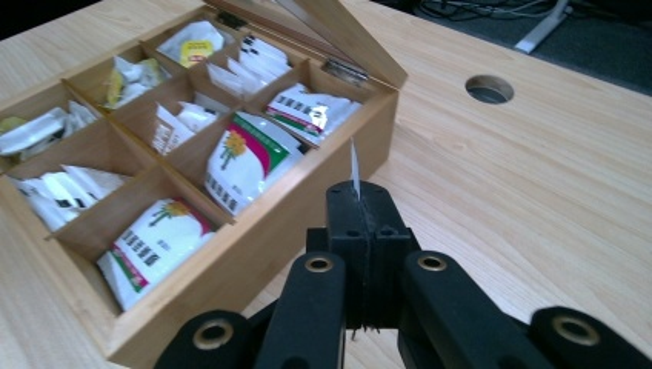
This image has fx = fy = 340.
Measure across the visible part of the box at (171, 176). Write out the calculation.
True size ≈ 21.0 cm
Opposite edges: (43, 257), (379, 46)
Size in pixels = sqrt((379 - 43)^2 + (257 - 46)^2) = 397 px
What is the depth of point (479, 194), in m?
0.275
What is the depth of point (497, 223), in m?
0.258
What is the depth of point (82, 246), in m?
0.193
